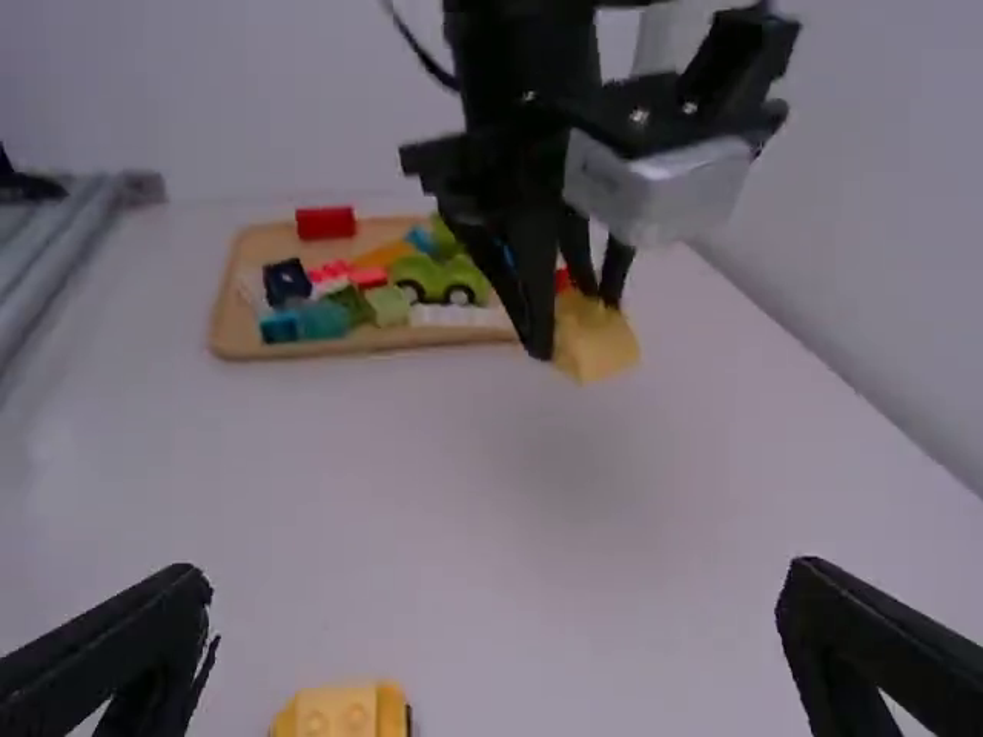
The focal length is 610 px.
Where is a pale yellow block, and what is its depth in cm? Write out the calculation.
Location: (595, 349)
Endpoints: (555, 337), (635, 337)
Span in the image = 635 − 555 = 80 px
Real span ≈ 3.7 cm
Distance from the camera = focal length × real span / span in the image = 610 × 3.7 / 80 = 28.2 cm
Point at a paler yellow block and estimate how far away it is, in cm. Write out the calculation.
Location: (349, 710)
Endpoints: (283, 710), (406, 710)
Span in the image = 406 − 283 = 123 px
Real span ≈ 5.2 cm
Distance from the camera = focal length × real span / span in the image = 610 × 5.2 / 123 = 25.8 cm
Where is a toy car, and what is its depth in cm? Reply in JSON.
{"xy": [452, 283], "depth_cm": 56.7}
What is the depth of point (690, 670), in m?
0.303
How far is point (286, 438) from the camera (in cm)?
42.3
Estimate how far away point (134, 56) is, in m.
0.672
